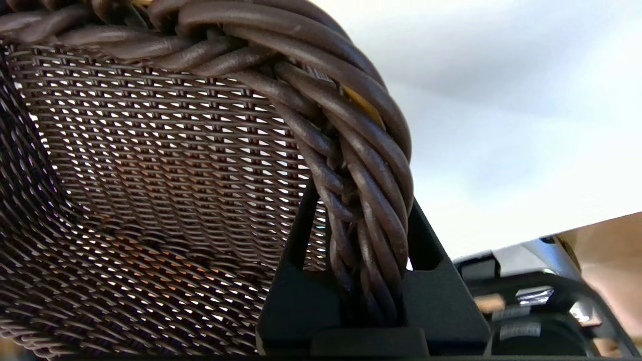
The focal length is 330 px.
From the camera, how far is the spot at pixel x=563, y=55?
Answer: About 27.8 cm from the camera.
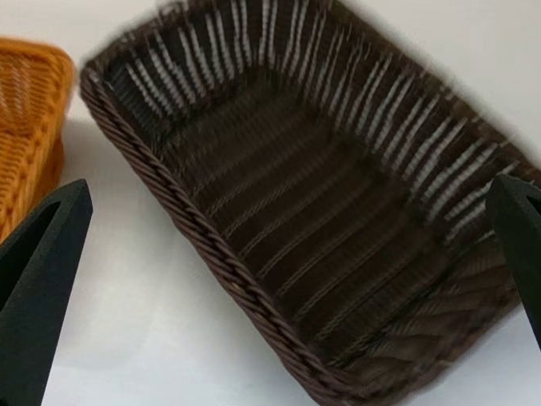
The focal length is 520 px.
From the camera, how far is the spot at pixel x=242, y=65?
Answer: About 53.1 cm from the camera.
